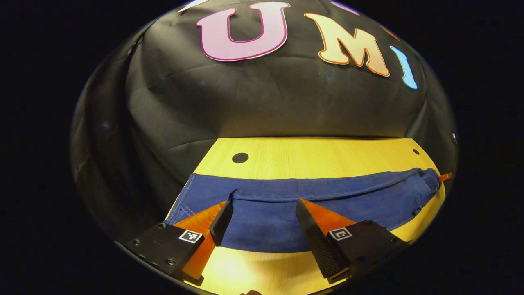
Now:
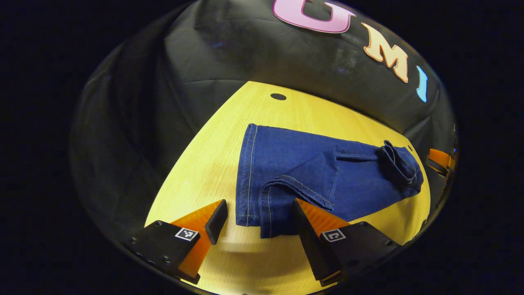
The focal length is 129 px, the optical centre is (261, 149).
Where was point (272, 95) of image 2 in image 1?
[233, 157]
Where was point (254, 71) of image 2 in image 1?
[218, 127]
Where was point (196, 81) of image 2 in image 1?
[173, 147]
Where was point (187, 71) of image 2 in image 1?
[162, 139]
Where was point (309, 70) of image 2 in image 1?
[268, 112]
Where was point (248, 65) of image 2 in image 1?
[209, 123]
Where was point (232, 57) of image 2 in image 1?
[192, 119]
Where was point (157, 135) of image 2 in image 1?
[159, 195]
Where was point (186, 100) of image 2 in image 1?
[172, 163]
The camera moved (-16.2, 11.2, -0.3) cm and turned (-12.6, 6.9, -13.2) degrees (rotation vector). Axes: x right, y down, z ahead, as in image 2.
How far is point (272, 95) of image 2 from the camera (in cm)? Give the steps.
Match in image 1: (233, 157)
Lens distortion: too large to triangulate
Depth by eye: about 39.3 cm
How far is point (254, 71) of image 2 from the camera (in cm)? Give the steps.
Match in image 1: (218, 127)
Lens distortion: too large to triangulate
Depth by eye: about 42.6 cm
